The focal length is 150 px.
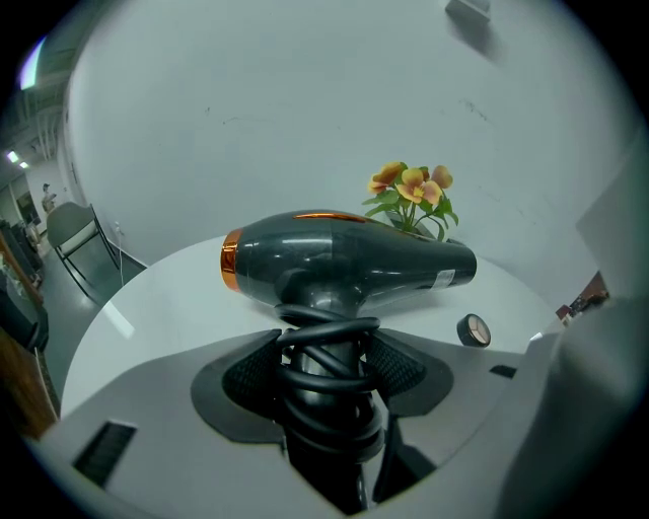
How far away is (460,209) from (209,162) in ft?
2.073

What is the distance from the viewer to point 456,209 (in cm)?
28.7

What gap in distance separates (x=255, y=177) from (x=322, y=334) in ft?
1.220

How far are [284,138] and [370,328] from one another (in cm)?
35.2

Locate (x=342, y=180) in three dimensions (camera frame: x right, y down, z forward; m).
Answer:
(0.037, -0.162, 0.301)

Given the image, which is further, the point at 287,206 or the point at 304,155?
the point at 287,206

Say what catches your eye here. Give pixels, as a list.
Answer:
- barrel (345,267)

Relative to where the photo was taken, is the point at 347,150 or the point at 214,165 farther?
the point at 214,165

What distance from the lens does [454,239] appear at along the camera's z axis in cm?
33.3

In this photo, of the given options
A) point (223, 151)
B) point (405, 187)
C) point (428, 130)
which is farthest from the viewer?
point (223, 151)

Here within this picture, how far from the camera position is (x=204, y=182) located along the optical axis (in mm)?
334

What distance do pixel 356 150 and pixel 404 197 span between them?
0.171 meters

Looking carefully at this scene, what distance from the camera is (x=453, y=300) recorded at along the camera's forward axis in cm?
18.5

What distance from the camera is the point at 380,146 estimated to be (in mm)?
246

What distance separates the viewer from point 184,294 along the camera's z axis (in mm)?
138

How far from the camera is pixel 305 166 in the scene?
0.958 feet

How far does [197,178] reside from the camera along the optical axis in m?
0.327

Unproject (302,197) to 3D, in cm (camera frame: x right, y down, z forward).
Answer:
(-5.0, -13.9, 33.4)
